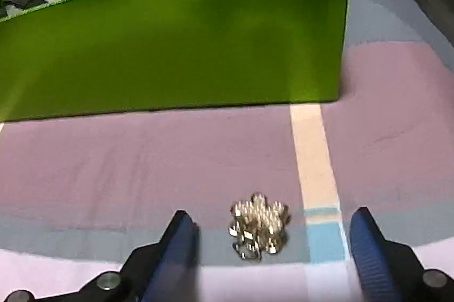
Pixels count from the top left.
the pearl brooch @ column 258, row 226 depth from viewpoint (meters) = 0.12
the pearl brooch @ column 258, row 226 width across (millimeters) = 21
